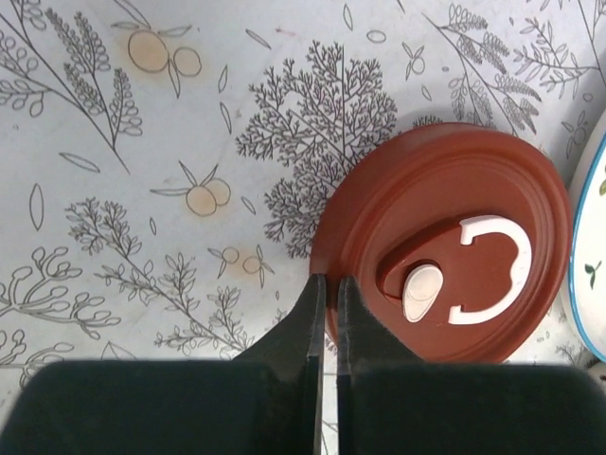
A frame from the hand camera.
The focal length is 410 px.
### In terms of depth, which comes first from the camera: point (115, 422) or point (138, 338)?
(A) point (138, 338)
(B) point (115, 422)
(B) point (115, 422)

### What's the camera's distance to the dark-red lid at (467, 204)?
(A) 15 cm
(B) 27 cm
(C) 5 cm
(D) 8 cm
(A) 15 cm

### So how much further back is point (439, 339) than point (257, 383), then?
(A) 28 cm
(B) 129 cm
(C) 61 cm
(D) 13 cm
(D) 13 cm

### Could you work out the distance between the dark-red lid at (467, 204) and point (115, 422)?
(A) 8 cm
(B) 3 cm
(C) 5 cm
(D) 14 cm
(D) 14 cm

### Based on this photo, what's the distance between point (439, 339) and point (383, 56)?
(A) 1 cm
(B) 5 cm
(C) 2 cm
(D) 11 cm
(D) 11 cm

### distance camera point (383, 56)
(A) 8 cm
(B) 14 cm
(B) 14 cm

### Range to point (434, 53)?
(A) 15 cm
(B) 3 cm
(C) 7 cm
(A) 15 cm

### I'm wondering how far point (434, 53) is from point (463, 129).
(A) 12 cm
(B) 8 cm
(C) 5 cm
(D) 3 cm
(D) 3 cm

